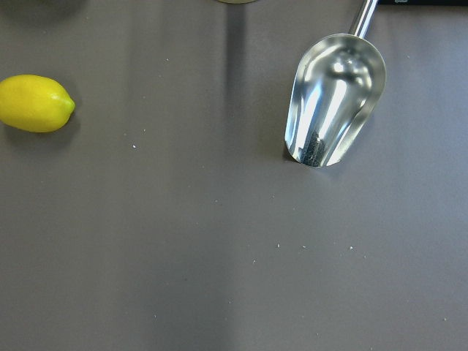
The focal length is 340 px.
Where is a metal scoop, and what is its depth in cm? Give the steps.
Pixel: (337, 98)
Edge pixels: (300, 59), (376, 103)
Span in pixels = √((376 − 300)² + (103 − 59)²) = 88 px
Real span ≈ 9.7 cm
Distance = focal length × real span ÷ span in pixels = 340 × 9.7 ÷ 88 = 37.5 cm
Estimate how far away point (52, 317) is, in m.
0.375
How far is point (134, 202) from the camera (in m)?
0.395
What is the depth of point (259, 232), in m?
0.384
